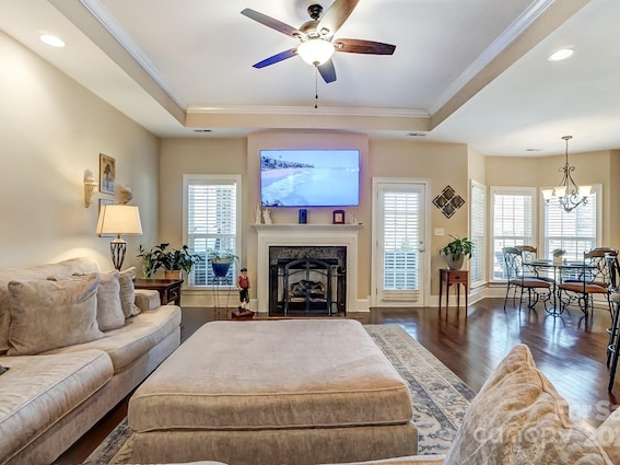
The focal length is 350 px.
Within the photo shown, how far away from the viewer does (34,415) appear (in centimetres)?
160

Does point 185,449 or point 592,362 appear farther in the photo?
point 592,362

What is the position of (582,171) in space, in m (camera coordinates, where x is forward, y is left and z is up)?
(6.11, -4.86, 1.09)

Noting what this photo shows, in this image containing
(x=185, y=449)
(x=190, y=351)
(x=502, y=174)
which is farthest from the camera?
(x=502, y=174)

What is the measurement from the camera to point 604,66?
10.0ft

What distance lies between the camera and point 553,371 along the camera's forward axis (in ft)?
9.99

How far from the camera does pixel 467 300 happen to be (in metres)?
5.49

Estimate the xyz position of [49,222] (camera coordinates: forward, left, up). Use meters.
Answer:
(3.21, 2.35, 0.09)

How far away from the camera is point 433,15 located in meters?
2.82

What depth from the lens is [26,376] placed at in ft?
5.91

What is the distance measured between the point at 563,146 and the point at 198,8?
5.83 meters

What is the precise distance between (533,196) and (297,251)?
15.2ft

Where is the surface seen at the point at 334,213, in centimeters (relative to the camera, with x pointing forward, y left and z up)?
(540, -38, 29)

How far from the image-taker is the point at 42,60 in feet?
9.99

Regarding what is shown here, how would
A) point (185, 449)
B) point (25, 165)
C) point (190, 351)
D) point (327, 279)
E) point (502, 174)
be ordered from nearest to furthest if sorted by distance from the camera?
point (185, 449) < point (190, 351) < point (25, 165) < point (327, 279) < point (502, 174)

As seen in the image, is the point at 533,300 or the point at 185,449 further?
the point at 533,300

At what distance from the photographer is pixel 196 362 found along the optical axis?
196cm

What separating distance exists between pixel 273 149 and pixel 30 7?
3220mm

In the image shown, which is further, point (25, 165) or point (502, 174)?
point (502, 174)

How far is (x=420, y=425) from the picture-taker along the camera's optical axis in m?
2.19

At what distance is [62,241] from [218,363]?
2430 mm

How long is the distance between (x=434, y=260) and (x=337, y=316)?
1.88 meters

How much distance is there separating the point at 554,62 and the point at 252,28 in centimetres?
266
